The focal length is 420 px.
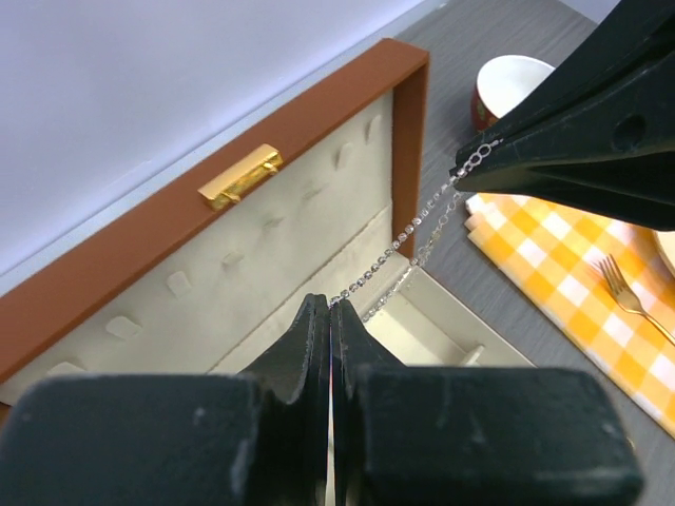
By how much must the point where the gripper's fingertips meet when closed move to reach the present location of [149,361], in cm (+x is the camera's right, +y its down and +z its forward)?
(-8.4, 3.1, 4.0)

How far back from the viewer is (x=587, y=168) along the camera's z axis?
0.429ft

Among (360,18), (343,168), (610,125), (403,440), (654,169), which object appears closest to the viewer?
(403,440)

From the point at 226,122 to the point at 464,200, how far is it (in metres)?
0.272

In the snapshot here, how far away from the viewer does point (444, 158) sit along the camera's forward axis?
460 millimetres

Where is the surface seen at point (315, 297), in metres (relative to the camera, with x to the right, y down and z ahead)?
(-0.008, 0.015, 0.142)

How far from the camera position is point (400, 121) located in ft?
0.781

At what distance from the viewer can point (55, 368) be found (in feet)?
0.493

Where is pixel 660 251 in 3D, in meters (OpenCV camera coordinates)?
(0.328, -0.004, 0.416)

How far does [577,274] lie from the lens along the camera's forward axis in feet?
1.339

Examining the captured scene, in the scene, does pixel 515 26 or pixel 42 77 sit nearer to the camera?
pixel 42 77

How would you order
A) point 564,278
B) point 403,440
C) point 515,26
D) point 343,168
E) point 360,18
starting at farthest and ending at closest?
1. point 515,26
2. point 360,18
3. point 564,278
4. point 343,168
5. point 403,440

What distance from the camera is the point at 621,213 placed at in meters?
0.144

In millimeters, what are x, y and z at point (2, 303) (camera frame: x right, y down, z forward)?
(-108, 15, 132)

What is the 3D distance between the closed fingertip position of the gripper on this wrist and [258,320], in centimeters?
10.7

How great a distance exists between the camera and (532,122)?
132 mm

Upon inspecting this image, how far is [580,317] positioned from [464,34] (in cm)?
40.3

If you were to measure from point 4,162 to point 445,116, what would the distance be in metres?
0.428

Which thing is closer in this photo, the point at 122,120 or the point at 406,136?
the point at 406,136

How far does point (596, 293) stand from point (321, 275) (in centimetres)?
29.5

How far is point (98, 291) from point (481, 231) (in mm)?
357

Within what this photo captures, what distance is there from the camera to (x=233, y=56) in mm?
407

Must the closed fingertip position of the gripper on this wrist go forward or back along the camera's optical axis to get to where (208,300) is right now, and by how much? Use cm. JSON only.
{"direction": "forward", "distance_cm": 5.0}

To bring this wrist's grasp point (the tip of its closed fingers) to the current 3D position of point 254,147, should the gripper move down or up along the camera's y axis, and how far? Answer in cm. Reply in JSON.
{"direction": "up", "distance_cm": 6.1}

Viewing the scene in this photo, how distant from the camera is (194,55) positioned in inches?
14.60

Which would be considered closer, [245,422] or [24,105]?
[245,422]

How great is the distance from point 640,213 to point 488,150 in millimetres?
55
